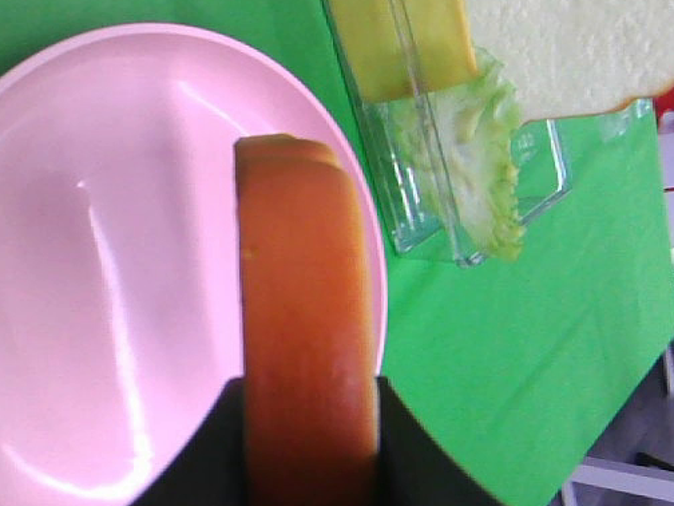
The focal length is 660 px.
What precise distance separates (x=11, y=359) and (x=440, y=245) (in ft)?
0.73

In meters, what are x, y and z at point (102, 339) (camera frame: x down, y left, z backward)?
(0.031, 0.085, -0.236)

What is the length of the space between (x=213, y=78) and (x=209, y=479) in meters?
0.21

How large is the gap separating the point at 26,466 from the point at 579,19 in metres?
0.35

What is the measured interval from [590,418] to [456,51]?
36.6 cm

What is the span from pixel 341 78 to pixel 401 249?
101 millimetres

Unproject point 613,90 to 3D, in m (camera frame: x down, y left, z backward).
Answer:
(-0.091, -0.154, -0.381)

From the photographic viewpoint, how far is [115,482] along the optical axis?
0.24 meters

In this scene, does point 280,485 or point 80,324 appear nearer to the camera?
point 280,485

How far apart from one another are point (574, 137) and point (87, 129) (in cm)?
42.9

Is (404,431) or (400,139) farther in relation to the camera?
(400,139)

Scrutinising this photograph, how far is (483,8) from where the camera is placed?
1.297 ft

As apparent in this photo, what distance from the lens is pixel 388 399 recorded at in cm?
10.6

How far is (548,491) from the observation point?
494mm

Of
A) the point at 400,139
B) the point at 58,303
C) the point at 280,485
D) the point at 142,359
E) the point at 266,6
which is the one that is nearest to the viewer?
the point at 280,485

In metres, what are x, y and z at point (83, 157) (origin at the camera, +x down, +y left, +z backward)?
(-0.034, 0.091, -0.233)

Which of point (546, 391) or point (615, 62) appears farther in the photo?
point (546, 391)

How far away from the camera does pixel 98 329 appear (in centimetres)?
23.5

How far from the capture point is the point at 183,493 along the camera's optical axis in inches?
3.12

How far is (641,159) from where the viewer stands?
0.66 meters

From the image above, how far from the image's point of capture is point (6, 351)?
8.34 inches

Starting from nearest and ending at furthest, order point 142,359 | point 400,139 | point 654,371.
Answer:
point 142,359 < point 400,139 < point 654,371

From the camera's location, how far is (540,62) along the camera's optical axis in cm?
39.3
